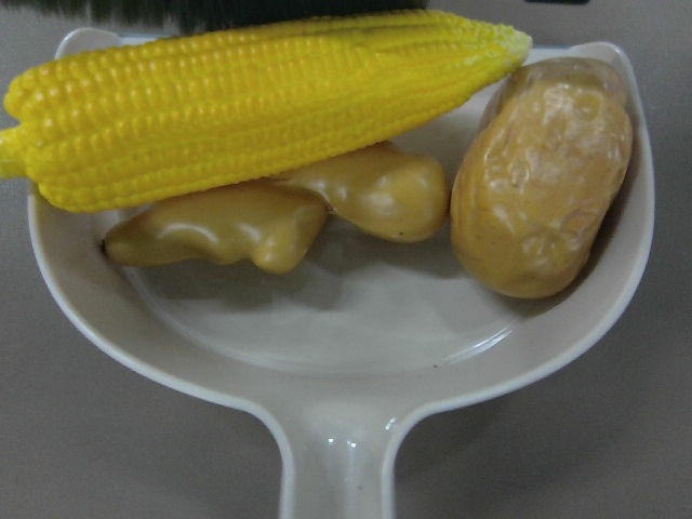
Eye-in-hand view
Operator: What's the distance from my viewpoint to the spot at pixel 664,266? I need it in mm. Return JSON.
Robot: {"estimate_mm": 219}
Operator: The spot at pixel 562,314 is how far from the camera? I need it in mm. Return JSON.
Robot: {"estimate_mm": 188}
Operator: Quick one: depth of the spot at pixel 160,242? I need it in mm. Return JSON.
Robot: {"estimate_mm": 190}
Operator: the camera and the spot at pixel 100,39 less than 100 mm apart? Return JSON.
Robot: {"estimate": false}
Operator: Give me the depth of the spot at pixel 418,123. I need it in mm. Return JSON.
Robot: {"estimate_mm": 193}
